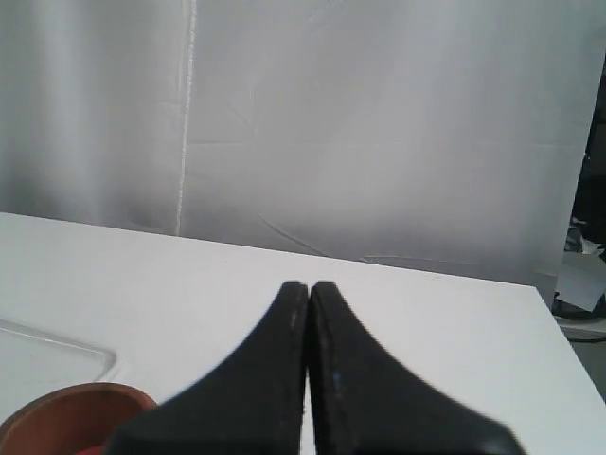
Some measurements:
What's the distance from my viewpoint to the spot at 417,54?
Along the camera's viewing axis, the spot at 417,54 is 743 millimeters out.

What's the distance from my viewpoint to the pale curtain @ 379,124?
Along the camera's viewing axis, the pale curtain @ 379,124 is 780 millimeters out.

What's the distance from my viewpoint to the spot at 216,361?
Along the camera's viewing axis, the spot at 216,361 is 494 millimeters out.

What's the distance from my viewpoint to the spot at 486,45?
Along the camera's viewing axis, the spot at 486,45 is 727 millimeters out.

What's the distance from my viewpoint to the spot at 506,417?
Along the camera's viewing axis, the spot at 506,417 is 452 millimeters out.

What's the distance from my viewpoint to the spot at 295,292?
Along the camera's viewing axis, the spot at 295,292 is 109 millimeters out.

